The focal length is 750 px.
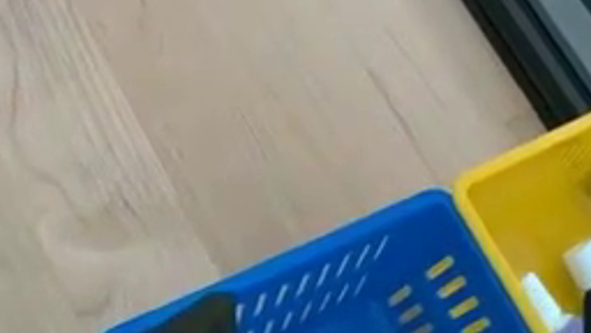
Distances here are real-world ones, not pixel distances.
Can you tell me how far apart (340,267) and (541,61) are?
0.485 ft

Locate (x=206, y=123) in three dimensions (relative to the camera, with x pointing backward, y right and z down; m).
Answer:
(-0.272, -0.031, -0.015)

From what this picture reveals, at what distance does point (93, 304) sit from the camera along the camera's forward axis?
0.767 ft

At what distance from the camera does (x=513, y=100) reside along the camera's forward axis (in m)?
0.316

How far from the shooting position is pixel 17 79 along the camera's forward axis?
0.261 meters

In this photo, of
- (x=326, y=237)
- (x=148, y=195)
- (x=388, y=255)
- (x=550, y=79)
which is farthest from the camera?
(x=550, y=79)

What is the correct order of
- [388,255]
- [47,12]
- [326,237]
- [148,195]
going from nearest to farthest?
1. [326,237]
2. [388,255]
3. [148,195]
4. [47,12]

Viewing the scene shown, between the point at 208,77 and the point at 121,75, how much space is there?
0.103 ft

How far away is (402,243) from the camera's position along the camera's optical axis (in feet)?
0.727

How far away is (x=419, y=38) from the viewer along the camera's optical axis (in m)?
0.317

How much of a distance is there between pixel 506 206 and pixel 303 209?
2.92 inches

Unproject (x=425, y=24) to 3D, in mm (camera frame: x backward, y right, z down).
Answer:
(-322, 57, -61)

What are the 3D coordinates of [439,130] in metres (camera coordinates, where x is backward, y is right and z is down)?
(-0.299, 0.059, -0.014)

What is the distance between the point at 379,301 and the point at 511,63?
0.133 meters

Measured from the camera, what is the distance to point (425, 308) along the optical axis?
23.6 cm

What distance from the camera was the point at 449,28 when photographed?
1.065ft

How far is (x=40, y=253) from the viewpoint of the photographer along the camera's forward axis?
236 mm

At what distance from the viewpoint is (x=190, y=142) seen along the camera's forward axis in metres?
0.267

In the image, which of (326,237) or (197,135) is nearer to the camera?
(326,237)

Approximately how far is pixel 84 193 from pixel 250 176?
57 mm

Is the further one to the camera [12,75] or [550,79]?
[550,79]

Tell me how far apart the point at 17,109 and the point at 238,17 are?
9.1 centimetres
